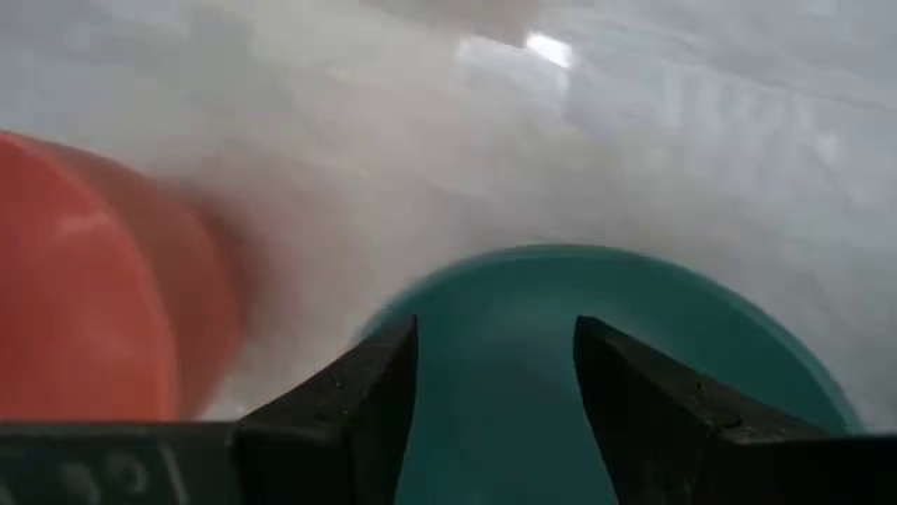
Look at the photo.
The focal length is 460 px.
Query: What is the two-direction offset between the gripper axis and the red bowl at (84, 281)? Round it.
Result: 19 cm left and 3 cm down
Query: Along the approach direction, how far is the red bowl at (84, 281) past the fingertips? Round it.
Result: 11 cm
